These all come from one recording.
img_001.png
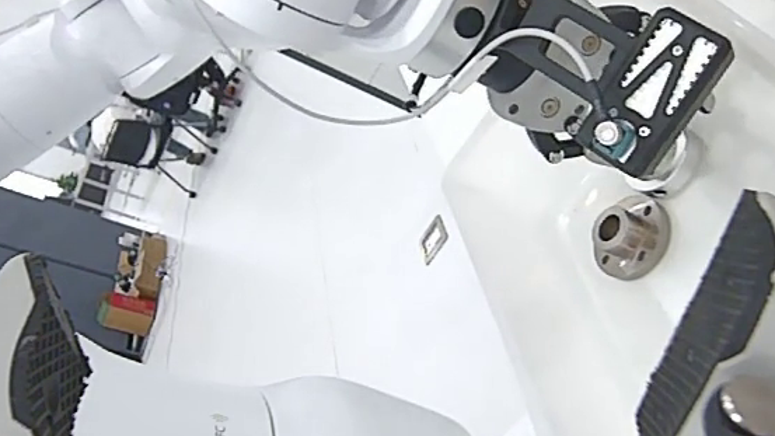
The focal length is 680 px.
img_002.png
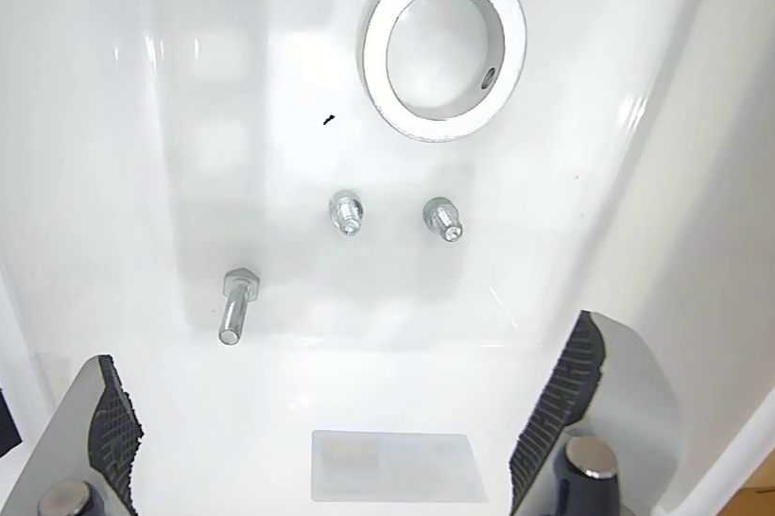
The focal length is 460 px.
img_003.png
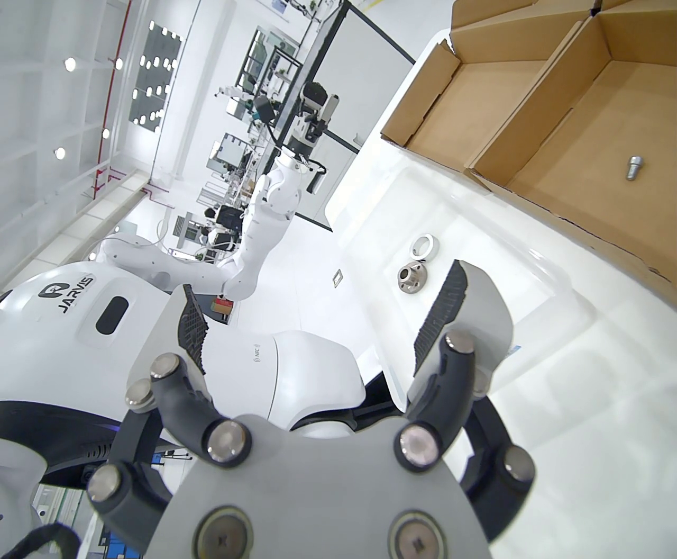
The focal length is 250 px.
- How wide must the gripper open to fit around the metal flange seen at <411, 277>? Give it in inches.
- 2.2in
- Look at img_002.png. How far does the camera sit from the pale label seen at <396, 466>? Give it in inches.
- 6.4in
